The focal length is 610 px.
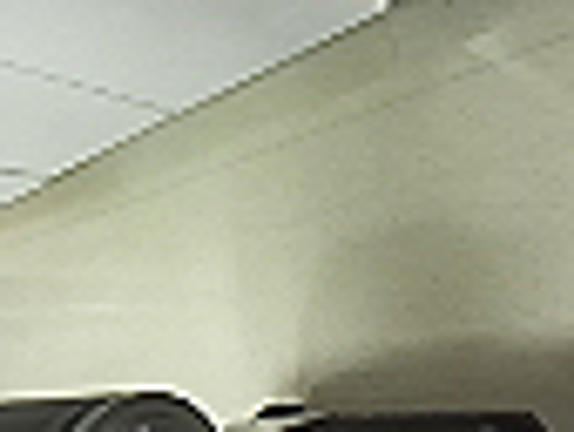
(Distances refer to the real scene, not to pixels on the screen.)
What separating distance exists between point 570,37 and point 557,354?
0.398 m

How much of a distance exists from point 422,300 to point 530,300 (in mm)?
145

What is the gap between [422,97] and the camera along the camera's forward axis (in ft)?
3.034

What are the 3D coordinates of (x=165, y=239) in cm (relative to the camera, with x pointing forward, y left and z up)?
(128.6, 25.9, -5.0)

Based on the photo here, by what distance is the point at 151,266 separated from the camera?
1.306 metres

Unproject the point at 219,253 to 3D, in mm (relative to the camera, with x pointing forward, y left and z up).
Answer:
(1169, 130, -71)

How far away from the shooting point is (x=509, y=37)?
0.848 m

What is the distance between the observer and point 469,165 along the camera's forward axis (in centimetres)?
86.9

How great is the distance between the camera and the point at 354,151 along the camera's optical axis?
39.00 inches

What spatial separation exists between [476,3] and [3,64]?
0.707 meters

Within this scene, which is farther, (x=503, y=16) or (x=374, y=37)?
(x=374, y=37)

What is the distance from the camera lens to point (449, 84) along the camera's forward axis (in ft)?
2.945

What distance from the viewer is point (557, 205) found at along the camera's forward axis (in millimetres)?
799

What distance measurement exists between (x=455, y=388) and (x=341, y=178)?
1.173 ft

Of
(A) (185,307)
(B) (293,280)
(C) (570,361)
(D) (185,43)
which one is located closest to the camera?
(C) (570,361)

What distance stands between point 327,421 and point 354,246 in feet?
1.004

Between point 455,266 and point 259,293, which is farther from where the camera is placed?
point 259,293

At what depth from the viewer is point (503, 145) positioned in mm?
844

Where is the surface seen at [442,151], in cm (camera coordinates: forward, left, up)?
(89.6, -22.1, 9.3)

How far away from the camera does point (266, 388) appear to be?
1.053m

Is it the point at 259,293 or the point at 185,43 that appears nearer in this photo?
the point at 185,43

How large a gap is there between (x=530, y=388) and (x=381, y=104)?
0.453 m

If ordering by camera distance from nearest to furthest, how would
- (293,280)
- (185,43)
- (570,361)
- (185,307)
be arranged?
(570,361) → (185,43) → (293,280) → (185,307)
